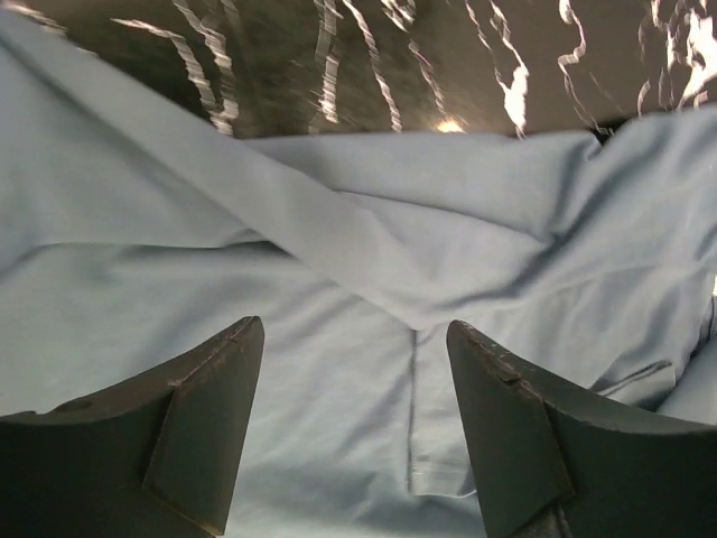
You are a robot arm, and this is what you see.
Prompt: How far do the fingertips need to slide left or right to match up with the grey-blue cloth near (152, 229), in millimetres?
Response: 92 left

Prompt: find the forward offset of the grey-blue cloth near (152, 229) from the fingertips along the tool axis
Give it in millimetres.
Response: 60

